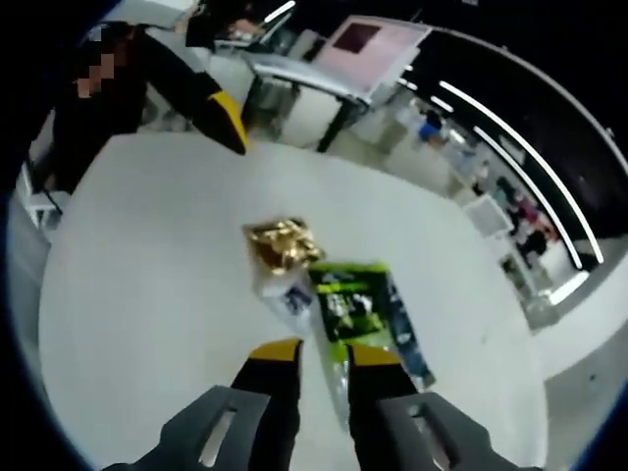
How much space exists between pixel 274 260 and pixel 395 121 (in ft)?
10.204

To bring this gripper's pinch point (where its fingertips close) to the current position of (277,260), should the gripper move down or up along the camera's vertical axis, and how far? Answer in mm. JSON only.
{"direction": "up", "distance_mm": 42}

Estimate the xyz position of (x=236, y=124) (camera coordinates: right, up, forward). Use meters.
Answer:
(-0.058, 0.079, 0.110)

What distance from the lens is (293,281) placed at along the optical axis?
0.589 feet

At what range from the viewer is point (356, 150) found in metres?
2.526

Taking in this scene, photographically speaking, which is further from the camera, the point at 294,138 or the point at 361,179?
the point at 294,138

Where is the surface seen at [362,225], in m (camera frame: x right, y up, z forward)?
(0.051, 0.028, 0.292)

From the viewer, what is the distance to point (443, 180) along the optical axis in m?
2.061

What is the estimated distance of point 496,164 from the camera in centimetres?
250.7

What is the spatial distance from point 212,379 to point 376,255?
8.96 inches

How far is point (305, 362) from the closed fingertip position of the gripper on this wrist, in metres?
0.046

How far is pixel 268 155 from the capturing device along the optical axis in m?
0.294

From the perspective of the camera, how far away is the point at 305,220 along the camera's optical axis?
0.242 metres

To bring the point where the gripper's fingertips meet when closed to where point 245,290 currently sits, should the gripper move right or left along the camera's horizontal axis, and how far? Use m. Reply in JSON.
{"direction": "left", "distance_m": 0.076}

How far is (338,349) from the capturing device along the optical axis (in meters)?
0.157

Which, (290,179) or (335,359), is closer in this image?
(335,359)

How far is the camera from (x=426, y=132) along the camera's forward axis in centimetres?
218.5

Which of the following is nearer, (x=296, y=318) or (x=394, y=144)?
(x=296, y=318)

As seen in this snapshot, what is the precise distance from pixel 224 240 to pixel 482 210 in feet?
5.414

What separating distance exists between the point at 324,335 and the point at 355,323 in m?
0.035

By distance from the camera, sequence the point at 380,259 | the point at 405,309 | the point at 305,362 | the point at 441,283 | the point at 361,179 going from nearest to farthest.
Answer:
the point at 305,362, the point at 405,309, the point at 380,259, the point at 441,283, the point at 361,179

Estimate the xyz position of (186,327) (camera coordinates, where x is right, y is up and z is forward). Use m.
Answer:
(-0.098, -0.057, 0.114)

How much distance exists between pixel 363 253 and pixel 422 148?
248.9cm

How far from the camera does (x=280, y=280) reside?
0.174m

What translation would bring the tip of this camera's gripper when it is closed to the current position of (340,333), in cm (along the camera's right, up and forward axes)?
(0.1, -2.0, 4.1)

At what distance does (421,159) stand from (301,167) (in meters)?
2.384

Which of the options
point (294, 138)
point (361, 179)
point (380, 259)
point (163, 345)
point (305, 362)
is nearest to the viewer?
point (163, 345)
